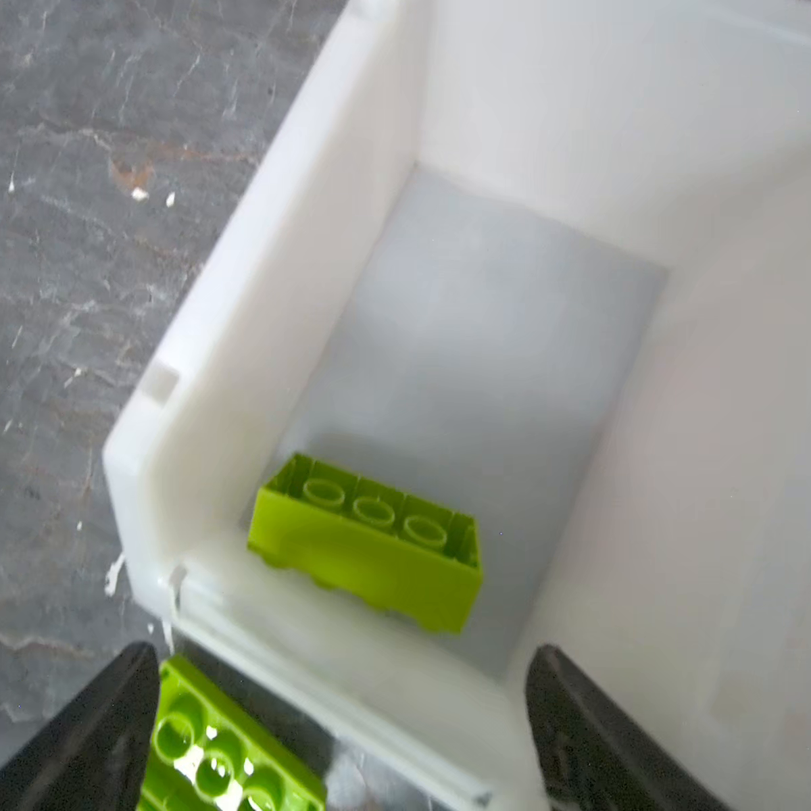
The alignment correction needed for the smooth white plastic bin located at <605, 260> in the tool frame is ninety-four millimetres right and fifty-eight millimetres up.
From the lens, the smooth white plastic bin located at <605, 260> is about one hundred sixty-three millimetres away.
